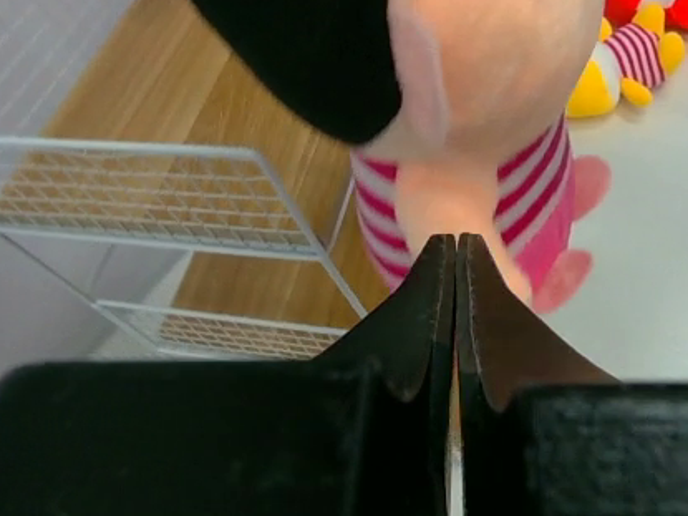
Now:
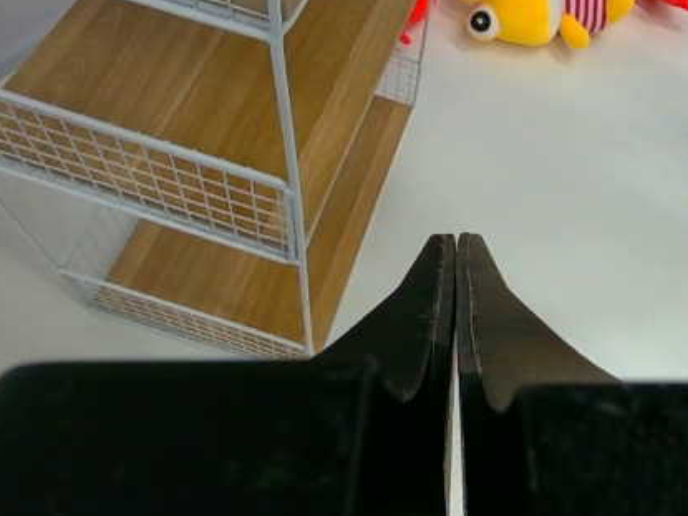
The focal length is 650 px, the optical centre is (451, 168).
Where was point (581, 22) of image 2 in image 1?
[640, 81]
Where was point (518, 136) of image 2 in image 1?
[606, 202]
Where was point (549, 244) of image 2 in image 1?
[656, 298]
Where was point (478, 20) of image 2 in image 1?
hidden
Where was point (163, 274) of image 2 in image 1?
hidden
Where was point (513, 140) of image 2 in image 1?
[602, 207]
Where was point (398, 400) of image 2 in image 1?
on the gripper
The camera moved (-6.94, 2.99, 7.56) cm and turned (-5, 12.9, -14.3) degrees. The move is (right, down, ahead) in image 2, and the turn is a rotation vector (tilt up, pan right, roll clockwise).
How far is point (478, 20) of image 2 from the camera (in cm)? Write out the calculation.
In image 1: hidden, so can't triangulate
Depth by eye ≈ 73.5 cm
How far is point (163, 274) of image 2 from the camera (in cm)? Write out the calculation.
In image 1: hidden, so can't triangulate
Depth by eye ≈ 55.0 cm
